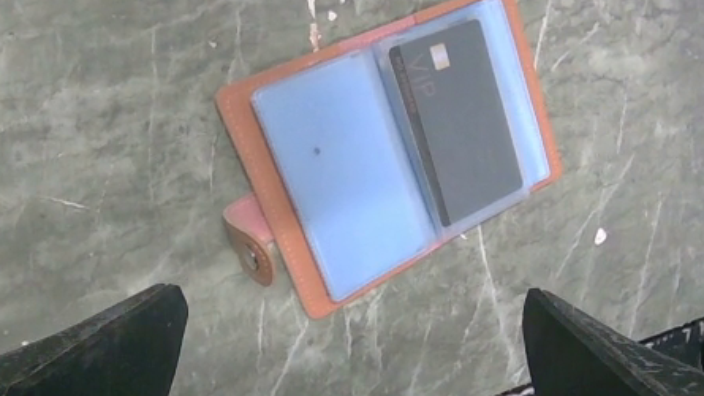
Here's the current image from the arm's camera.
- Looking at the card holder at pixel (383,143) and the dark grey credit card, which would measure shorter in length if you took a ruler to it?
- the dark grey credit card
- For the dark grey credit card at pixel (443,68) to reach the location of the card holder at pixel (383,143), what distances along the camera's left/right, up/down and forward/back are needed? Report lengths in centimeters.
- 2.8 cm left; 3.6 cm down; 1.3 cm back
